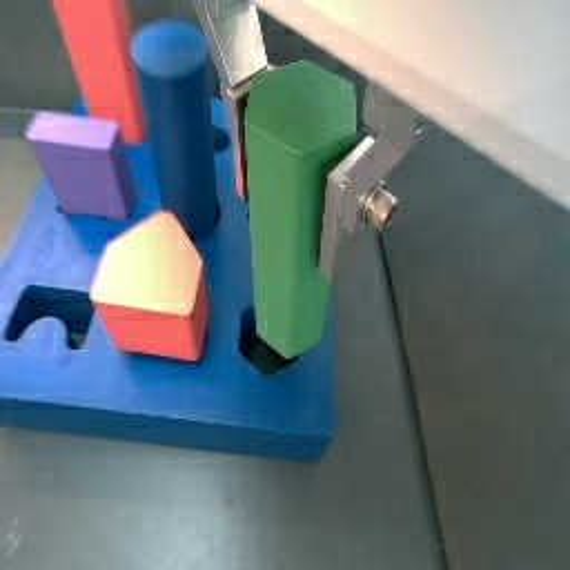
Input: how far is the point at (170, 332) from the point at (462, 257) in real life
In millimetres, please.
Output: My estimate is 221 millimetres.
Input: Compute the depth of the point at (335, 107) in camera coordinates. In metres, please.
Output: Depth: 0.119 metres.
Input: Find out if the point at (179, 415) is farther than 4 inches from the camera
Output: yep
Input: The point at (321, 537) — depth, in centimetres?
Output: It's 22.7 centimetres away.
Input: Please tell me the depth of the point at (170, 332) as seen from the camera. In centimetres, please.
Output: It's roughly 18.6 centimetres from the lens.
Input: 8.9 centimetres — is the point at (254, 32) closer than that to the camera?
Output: nope
